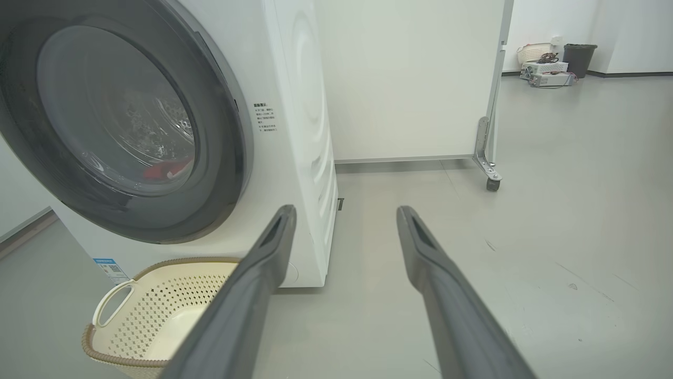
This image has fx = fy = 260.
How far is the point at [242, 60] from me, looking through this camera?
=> 366 mm
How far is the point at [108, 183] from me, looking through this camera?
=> 502 mm
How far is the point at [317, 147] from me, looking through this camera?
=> 627 mm
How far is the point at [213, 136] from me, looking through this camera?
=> 390 mm
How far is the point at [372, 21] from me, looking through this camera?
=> 826 mm
